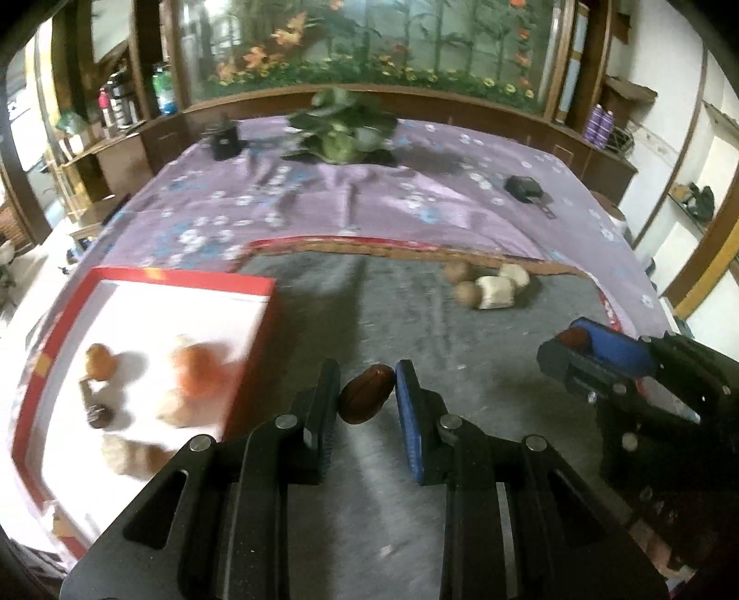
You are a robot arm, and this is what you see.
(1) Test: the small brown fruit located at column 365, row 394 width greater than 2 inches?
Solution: No
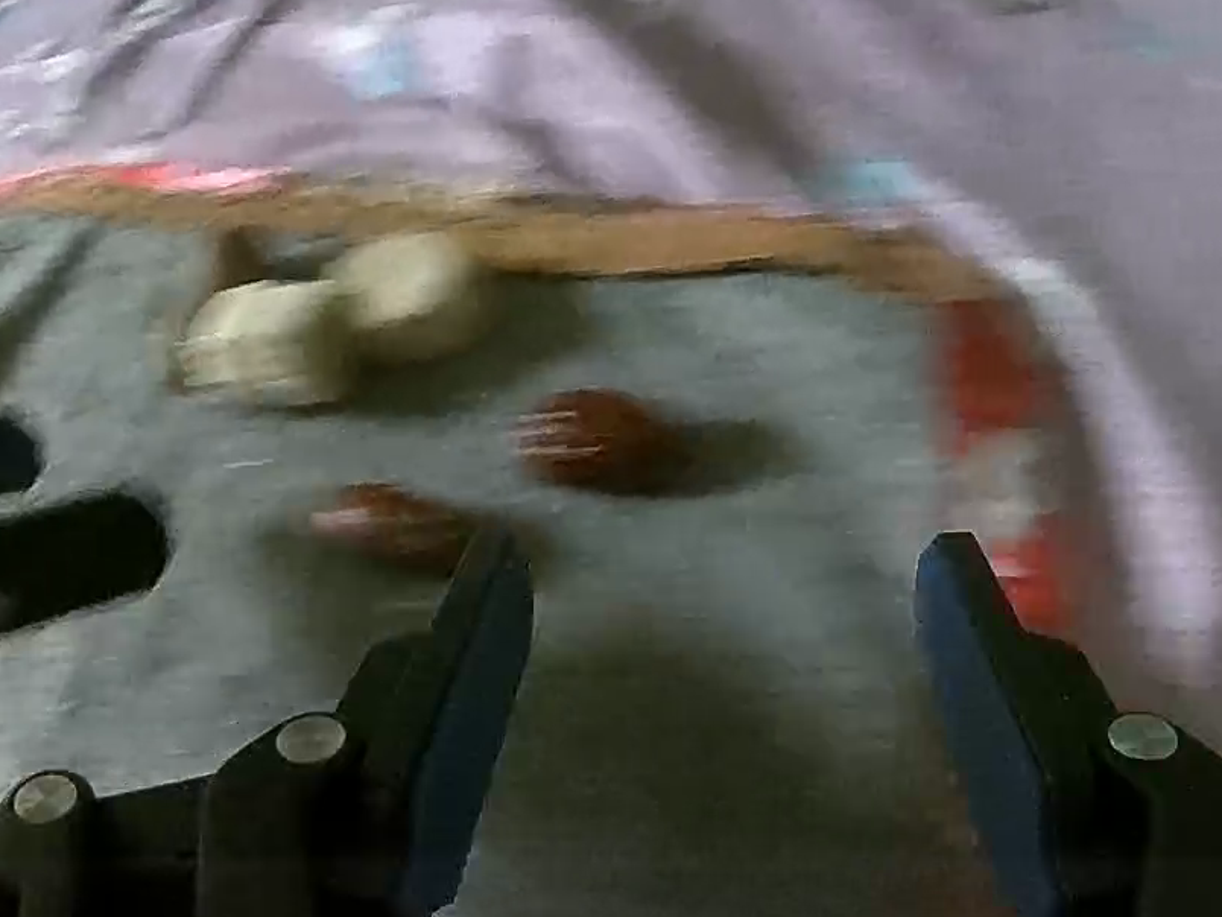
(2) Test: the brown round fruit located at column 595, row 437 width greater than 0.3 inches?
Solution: Yes
